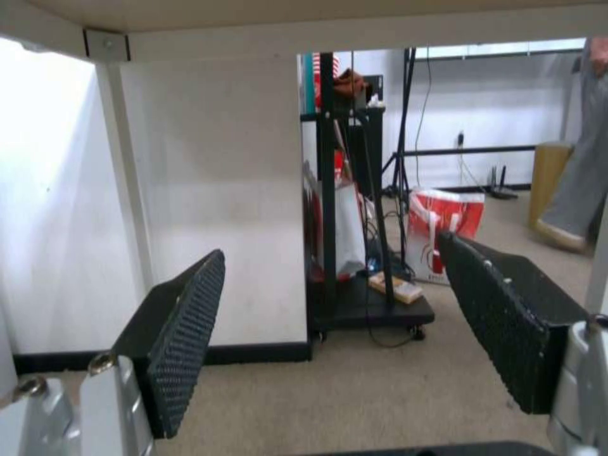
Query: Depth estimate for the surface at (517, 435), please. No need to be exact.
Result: 72 cm
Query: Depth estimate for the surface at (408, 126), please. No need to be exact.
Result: 290 cm
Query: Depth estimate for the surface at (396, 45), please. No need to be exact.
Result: 69 cm
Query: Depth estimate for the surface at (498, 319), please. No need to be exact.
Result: 9 cm
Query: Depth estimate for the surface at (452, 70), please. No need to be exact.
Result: 279 cm
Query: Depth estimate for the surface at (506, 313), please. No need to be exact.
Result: 9 cm
